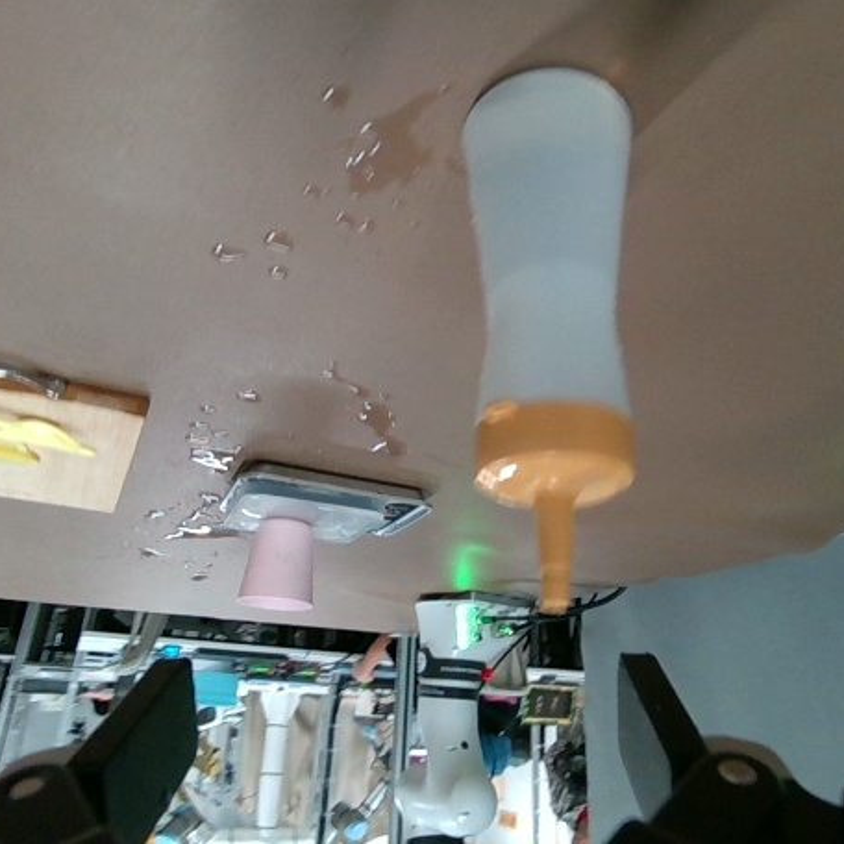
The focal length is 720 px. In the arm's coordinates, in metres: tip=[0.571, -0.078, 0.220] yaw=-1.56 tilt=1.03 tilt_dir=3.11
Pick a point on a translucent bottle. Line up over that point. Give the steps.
Translucent bottle: at (548, 136)
Spot straight below the gripper: (460, 9)
Offset right in the picture ≈ 0.035 m
Offset up in the picture ≈ -0.029 m
Picture right, in the arm's axes = (cos(yaw), sin(yaw)) = (cos(-1.56), sin(-1.56)) = (0.011, -1.000)
Picture up, in the arm's axes = (-sin(yaw), cos(yaw)) = (1.000, 0.011)
Move = offset right × picture right + offset up × picture up = 0.035 × (0.011, -1.000) + (-0.029) × (1.000, 0.011) = (-0.029, -0.035) m
Target = tip + move = (0.571, -0.078) + (-0.029, -0.035) = (0.542, -0.113) m
Length of the move = √((-0.029)² + (-0.035)²) = 0.045 m
Lined up before moving (within 0.02 m)? 0.045 ≥ 0.02, so no
